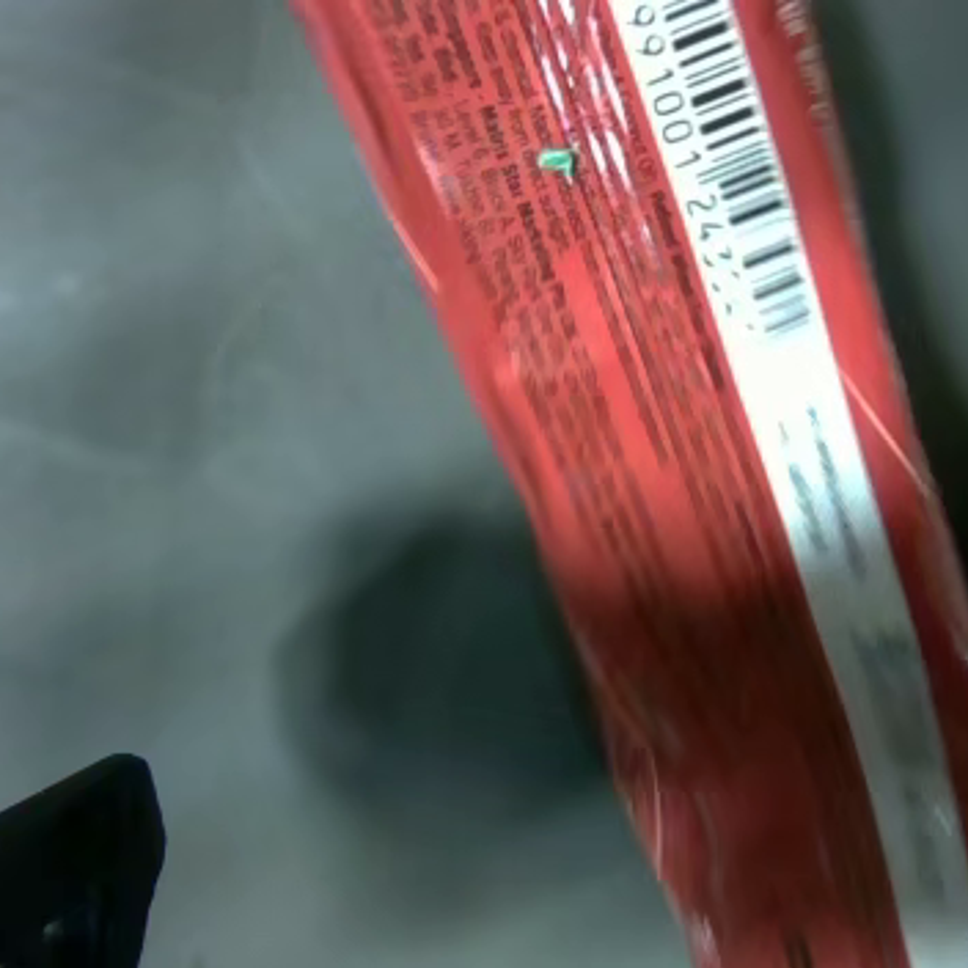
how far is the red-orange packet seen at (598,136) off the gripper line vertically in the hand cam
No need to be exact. 66 mm up.
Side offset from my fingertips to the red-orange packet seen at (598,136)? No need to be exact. 3 mm to the right.
